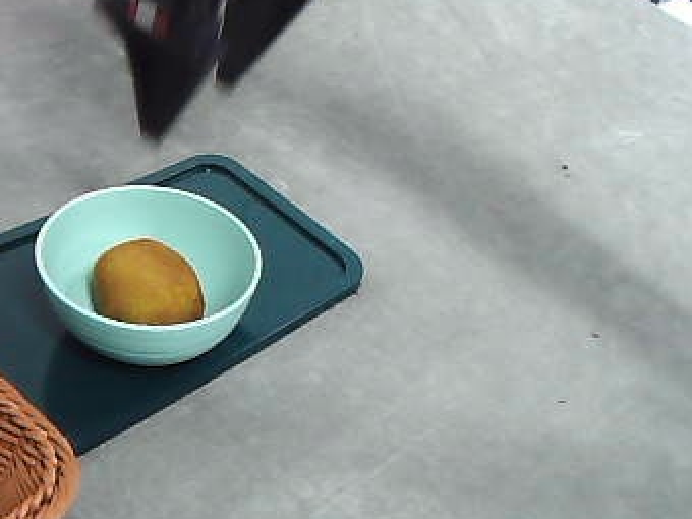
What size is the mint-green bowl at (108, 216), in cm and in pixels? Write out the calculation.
Real size ≈ 12.0 cm
Edge pixels: (44, 222), (239, 319)
Size in pixels = √((239 - 44)² + (319 - 222)²) = 218 px
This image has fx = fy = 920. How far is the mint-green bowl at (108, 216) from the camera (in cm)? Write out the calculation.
Distance from the camera = focal length · real size / size in pixels = 920 · 12.0 / 218 = 50.6 cm
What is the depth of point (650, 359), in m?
0.62
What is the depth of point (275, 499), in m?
0.48
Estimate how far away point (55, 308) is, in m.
0.49
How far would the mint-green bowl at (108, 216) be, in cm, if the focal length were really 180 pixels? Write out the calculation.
Distance from the camera = focal length · real size / size in pixels = 180 · 12.0 / 218 = 9.9 cm
